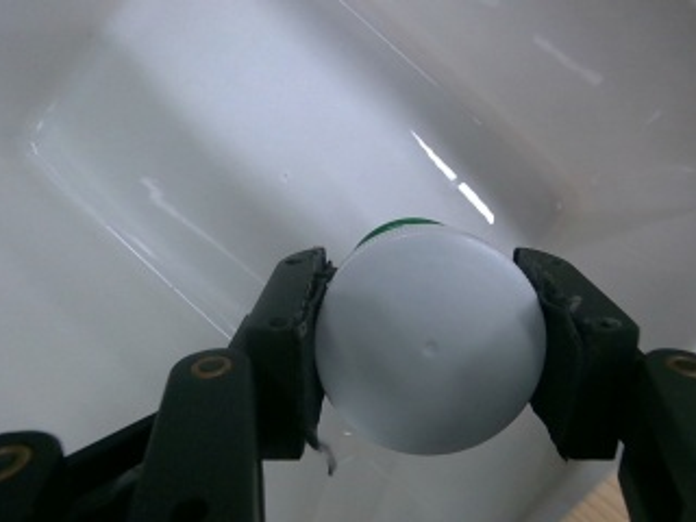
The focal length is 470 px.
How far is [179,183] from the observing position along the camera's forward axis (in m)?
0.223

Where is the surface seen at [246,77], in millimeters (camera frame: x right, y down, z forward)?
(-45, -82, 215)

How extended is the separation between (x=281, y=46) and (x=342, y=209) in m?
0.077

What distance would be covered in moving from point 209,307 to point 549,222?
0.159 metres

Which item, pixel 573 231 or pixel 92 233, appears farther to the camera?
pixel 92 233

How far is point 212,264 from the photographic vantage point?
0.224 metres

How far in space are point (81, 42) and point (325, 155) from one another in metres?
0.120

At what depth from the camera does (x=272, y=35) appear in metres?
0.212

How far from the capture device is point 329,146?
0.213 m

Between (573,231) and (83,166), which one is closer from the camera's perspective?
(573,231)

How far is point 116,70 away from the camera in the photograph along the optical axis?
0.223 meters

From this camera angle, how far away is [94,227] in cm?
23.0

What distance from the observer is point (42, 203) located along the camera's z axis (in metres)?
0.224

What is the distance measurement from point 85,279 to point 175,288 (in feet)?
0.136

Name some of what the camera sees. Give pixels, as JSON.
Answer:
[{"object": "white-capped jar", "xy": [427, 364]}]

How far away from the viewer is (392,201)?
0.692 ft

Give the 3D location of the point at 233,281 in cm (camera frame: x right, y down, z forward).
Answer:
(-5.2, 1.0, 22.4)
